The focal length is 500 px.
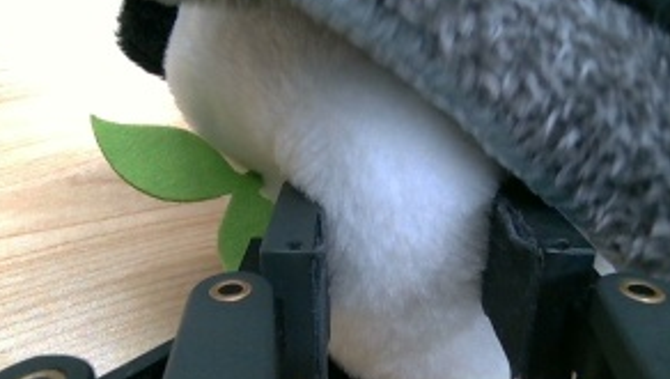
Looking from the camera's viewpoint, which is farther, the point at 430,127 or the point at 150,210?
the point at 150,210

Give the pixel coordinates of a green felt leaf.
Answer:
[168, 161]

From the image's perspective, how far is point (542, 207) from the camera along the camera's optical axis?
0.085m

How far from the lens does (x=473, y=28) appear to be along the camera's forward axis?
83mm

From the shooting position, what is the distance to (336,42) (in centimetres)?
9.9

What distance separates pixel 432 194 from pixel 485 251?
0.052ft

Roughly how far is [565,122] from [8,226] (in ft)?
0.490

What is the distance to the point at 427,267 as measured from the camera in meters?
0.091

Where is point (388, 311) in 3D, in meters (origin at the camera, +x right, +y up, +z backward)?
(0.010, -0.023, -0.094)

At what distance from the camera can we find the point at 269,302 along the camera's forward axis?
0.069 meters

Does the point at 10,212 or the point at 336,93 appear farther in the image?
the point at 10,212

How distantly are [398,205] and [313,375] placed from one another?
0.032m

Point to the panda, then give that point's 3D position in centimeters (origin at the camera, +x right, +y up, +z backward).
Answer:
[400, 263], at (1.2, -1.3, -9.0)

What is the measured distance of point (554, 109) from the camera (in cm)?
8.7

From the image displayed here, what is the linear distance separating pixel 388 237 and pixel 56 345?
98 mm

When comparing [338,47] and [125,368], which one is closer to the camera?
[125,368]

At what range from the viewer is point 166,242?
6.18 inches

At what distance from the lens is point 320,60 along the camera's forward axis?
0.101 m

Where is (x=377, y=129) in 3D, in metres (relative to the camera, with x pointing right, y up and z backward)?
(0.008, 0.011, -0.089)
